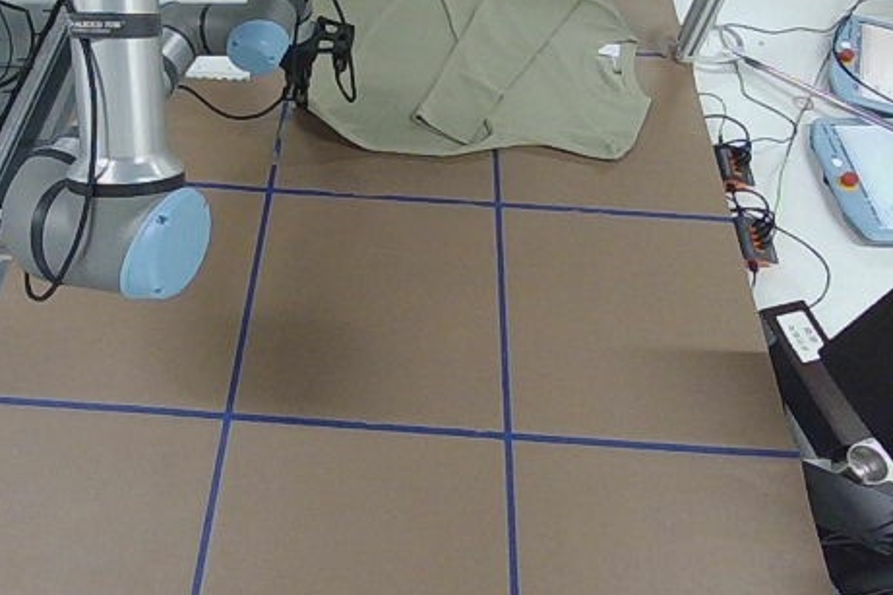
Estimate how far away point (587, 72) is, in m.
1.41
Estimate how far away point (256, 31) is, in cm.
95.6
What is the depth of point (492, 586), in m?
0.90
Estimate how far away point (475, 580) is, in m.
0.90
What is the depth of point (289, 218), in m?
1.22
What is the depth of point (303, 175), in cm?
127.1
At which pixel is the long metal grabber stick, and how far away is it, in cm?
(888, 123), 143.0 cm
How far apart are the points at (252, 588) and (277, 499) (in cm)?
10.9
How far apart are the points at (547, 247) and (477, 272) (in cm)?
13.0
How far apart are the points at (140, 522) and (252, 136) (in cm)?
67.7
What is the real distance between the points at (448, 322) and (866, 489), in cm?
63.9
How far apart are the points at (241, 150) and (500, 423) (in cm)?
65.9
